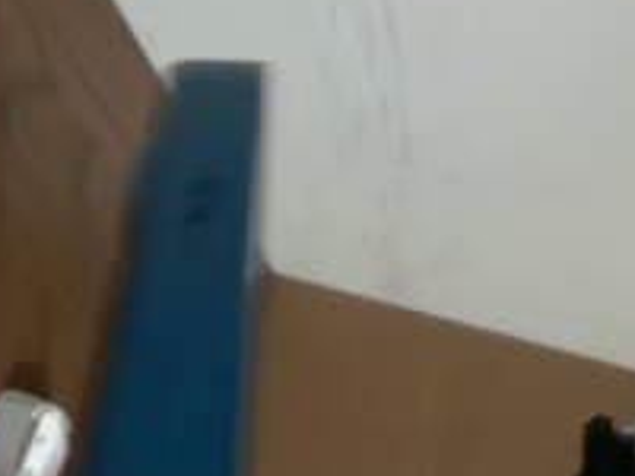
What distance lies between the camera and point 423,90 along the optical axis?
0.554 m

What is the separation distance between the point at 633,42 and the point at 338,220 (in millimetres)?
377

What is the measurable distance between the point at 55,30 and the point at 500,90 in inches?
8.76

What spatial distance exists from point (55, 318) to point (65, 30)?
0.174 m

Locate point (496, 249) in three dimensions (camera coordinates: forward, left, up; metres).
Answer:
(0.759, -0.119, -0.005)

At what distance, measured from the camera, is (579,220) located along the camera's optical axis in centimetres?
66.0

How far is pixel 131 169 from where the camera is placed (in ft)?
2.099

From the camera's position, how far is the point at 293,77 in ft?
1.917

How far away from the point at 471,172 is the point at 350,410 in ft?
1.260

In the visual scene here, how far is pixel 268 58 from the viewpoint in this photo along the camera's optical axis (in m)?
0.568

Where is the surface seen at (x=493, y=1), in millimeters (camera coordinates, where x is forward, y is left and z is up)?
(453, -73, 101)

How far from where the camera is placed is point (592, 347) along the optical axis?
0.921 metres

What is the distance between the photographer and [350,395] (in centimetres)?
97.1

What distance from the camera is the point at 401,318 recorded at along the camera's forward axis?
0.990 m

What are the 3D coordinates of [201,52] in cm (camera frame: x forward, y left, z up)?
(58.9, 6.7, 10.7)

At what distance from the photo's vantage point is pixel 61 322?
60.1cm
